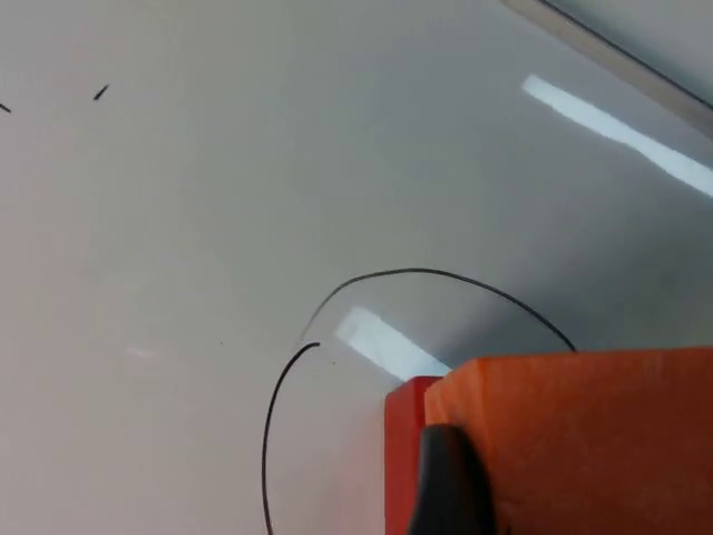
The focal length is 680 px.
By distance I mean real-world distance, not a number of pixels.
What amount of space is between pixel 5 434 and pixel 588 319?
20.9 cm

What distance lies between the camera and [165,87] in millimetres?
272

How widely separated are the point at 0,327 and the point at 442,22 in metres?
0.21

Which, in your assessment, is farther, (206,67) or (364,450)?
(206,67)

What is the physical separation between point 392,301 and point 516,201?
0.218 ft

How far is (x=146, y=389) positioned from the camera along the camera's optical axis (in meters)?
0.23

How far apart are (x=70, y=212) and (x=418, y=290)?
0.13 metres

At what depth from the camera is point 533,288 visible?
0.26 m

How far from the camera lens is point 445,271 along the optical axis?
0.851 feet

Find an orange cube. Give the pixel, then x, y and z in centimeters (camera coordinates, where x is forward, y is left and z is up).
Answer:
[579, 436], at (11.3, -3.6, -2.6)

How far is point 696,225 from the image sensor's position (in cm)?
27.8

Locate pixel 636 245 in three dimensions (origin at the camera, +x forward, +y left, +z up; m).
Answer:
(0.272, -0.109, 0.013)

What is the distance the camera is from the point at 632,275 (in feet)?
0.88

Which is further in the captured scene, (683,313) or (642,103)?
(642,103)

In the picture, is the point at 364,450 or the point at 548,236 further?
the point at 548,236

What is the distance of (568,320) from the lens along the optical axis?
259 mm

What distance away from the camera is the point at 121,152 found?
261mm

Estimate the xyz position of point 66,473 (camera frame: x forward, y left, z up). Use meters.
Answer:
(0.224, 0.096, -0.063)
